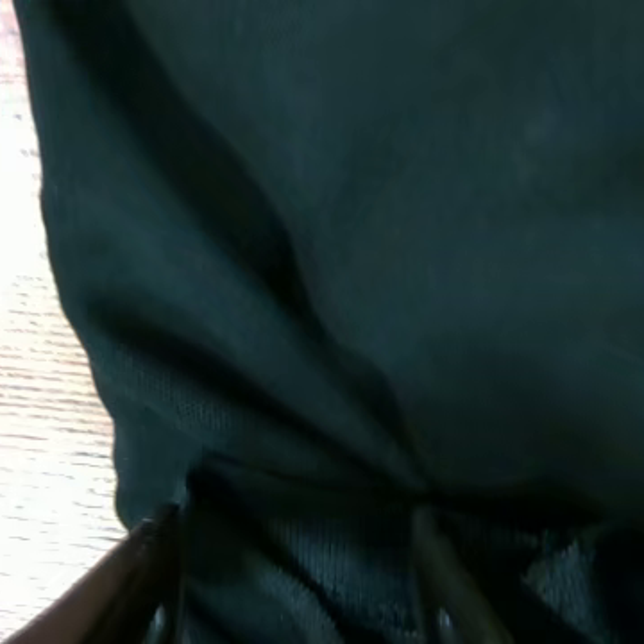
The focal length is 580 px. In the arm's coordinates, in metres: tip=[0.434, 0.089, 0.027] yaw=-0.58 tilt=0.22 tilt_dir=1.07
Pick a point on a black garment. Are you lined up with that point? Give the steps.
Black garment: pixel (469, 235)
Spot straight below the gripper: (312, 470)
Offset right in the picture ≈ 0.029 m
Offset up in the picture ≈ 0.047 m
Picture right, in the arm's axes = (cos(yaw), sin(yaw)) = (cos(-0.58), sin(-0.58)) = (0.836, -0.548)
Picture up, in the arm's axes = (-sin(yaw), cos(yaw)) = (0.548, 0.836)
Move = offset right × picture right + offset up × picture up = 0.029 × (0.836, -0.548) + 0.047 × (0.548, 0.836) = (0.050, 0.023) m
Goal = tip + move = (0.434, 0.089) + (0.050, 0.023) = (0.484, 0.112) m
Distance to move = √(0.050² + 0.023²) = 0.055 m
Lined up (within 0.02 m)? 0.055 ≥ 0.02, so no
